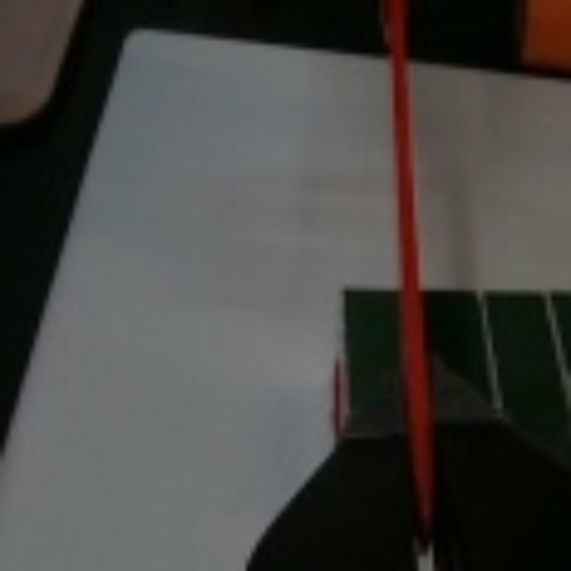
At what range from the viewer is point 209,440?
231 mm

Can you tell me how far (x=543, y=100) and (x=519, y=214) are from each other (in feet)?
0.20

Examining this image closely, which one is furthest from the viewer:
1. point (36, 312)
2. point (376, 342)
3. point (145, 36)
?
point (145, 36)

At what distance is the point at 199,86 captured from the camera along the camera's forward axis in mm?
321

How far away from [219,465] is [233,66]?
148mm

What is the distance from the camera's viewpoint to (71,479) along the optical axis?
0.23 m

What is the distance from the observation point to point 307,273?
0.27 metres

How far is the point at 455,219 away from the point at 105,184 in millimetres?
129

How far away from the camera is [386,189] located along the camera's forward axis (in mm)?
288

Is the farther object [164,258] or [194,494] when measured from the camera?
[164,258]

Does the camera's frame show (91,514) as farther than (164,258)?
No

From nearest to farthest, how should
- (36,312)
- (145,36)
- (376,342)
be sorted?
(376,342) < (36,312) < (145,36)

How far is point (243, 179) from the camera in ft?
0.96

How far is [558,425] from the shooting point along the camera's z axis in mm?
204

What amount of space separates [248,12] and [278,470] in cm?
18.4

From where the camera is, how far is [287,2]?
355 millimetres

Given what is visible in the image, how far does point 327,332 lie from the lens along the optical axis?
252 millimetres

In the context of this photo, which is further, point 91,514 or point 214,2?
point 214,2

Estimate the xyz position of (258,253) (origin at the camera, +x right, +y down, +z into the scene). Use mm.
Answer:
(-9, -8, 271)

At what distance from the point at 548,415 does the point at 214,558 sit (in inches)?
3.80

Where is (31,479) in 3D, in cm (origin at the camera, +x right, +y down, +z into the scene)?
(-7.0, 4.1, 22.5)

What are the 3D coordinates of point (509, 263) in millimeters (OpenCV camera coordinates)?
(82, -6, 269)

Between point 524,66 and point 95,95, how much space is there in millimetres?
185
